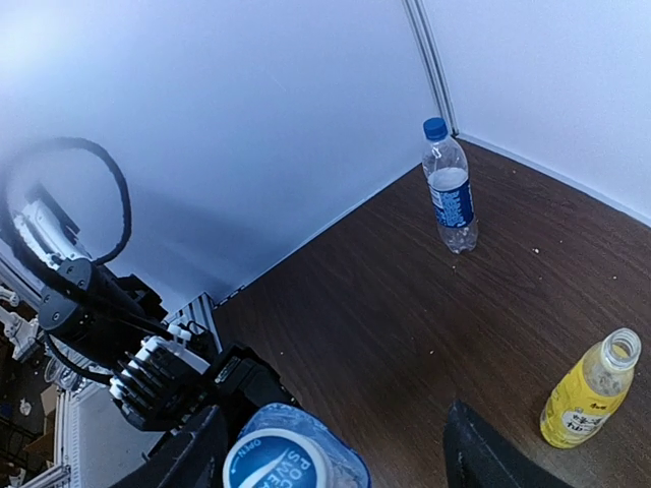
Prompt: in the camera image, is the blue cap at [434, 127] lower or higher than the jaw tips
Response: higher

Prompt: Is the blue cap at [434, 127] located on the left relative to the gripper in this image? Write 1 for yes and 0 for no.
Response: 0

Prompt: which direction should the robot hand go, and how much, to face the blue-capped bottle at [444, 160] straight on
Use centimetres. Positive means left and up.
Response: [-14.8, 1.3]

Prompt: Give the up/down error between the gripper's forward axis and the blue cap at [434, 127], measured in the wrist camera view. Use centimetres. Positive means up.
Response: 5.6

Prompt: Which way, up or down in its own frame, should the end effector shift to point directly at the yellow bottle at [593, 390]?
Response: down

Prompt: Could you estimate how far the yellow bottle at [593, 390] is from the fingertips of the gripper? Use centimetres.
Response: 23.0

